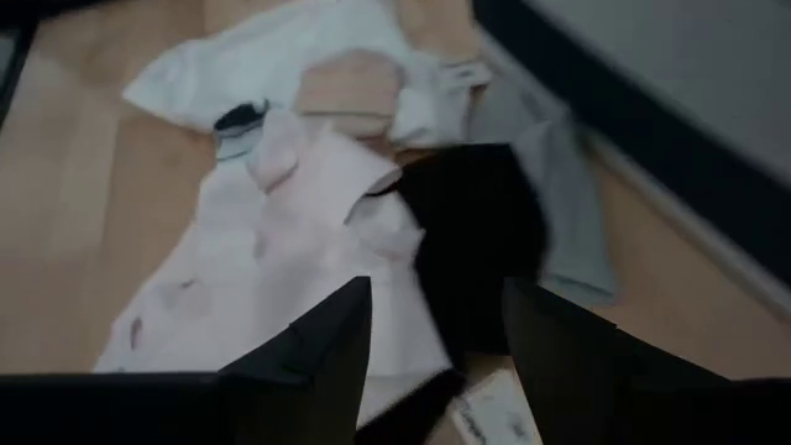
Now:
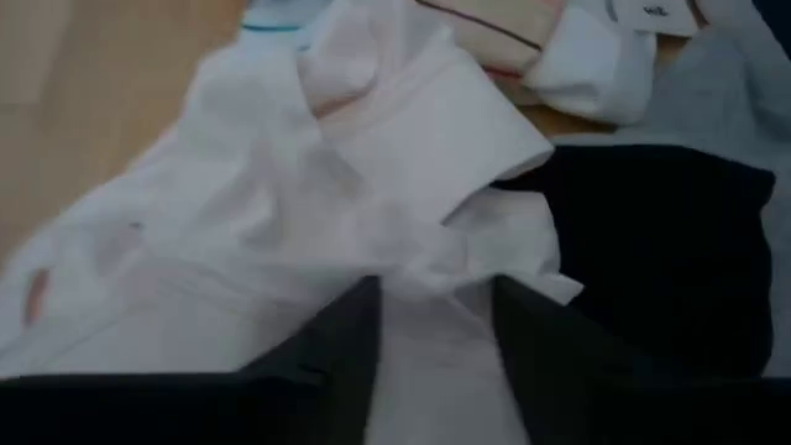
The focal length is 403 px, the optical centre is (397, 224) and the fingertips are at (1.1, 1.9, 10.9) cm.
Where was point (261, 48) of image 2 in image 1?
[229, 165]
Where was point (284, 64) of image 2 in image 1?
[243, 172]
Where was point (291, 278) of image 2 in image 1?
[270, 270]
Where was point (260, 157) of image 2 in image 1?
[246, 221]
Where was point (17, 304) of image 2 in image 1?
[127, 341]
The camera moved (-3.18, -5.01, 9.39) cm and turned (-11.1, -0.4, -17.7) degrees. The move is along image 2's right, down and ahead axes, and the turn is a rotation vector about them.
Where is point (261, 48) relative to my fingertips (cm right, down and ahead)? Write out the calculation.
Same point in image 1: (229, 165)
Lens distortion: small
Corrected for the turn = (229, 165) rotated by (11.1, 0.4, 17.7) degrees = (262, 31)
Disparity in y = 31 − 48 = -17 px
Pixels from centre = 31 − 224 = -193 px
Depth = (focal length × move down − pixels from centre × move ahead) ÷ disparity = (403 × (-5.01) − (-193) × 9.39) ÷ (-17) = (-2019.03 − (-1812.27)) ÷ (-17) = -206.76 ÷ (-17) = 12.2 cm
Right of the camera = (x − centre x) × depth ÷ focal length = (261 − 397) × 12.2 ÷ 403 = -4.1 cm
Down from the camera = (y − centre y) × depth ÷ focal length = (48 − 224) × 12.2 ÷ 403 = -5.3 cm
From the fingertips = (right, down, depth) − fingertips = (-4.1, -5.3, 12.2) − (1.1, 1.9, 10.9) = (-5.2, -7.2, 1.3) cm
Is that point where the fingertips would close? no
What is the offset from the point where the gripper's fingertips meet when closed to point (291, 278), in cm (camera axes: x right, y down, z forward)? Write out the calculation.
Same point in image 1: (270, 270)
Lens distortion: small
Corrected for the turn = (270, 270) rotated by (11.1, 0.4, 17.7) degrees = (276, 152)
Disparity in y = 152 − 278 = -126 px
Pixels from centre = 152 − 224 = -72 px
Depth = (focal length × move down − pixels from centre × move ahead) ÷ disparity = (403 × (-5.01) − (-72) × 9.39) ÷ (-126) = (-2019.03 − (-676.08)) ÷ (-126) = -1342.95 ÷ (-126) = 10.7 cm
Right of the camera = (x − centre x) × depth ÷ focal length = (291 − 397) × 10.7 ÷ 403 = -2.8 cm
Down from the camera = (y − centre y) × depth ÷ focal length = (278 − 224) × 10.7 ÷ 403 = 1.4 cm
From the fingertips = (right, down, depth) − fingertips = (-2.8, 1.4, 10.7) − (1.1, 1.9, 10.9) = (-3.9, -0.5, -0.2) cm
Is that point where the fingertips would close? maybe
